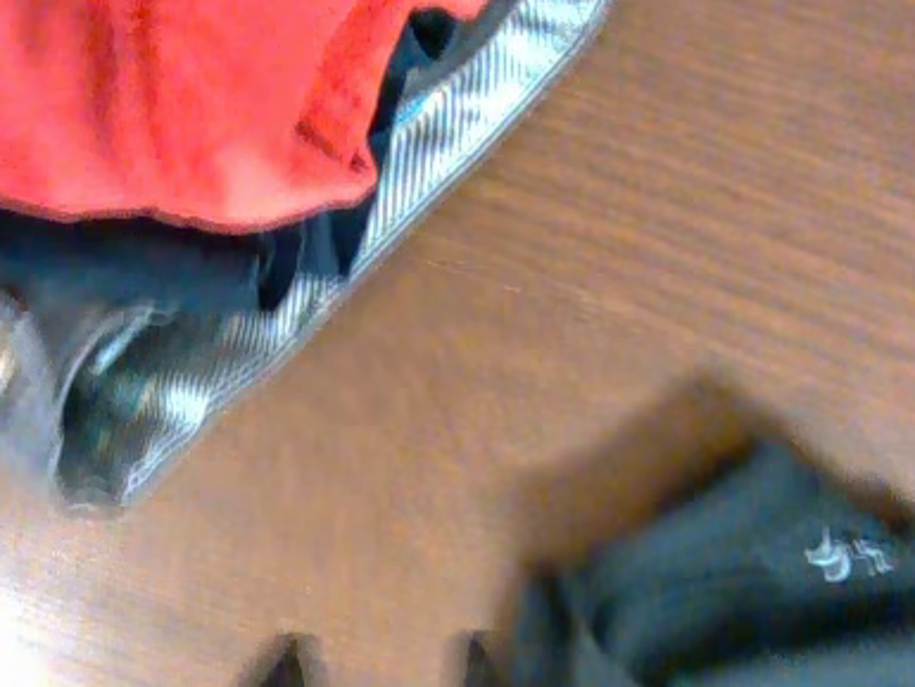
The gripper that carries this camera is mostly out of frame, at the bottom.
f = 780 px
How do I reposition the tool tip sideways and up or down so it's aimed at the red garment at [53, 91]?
left by 63 mm / up by 61 mm
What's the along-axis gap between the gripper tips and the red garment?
~84 mm
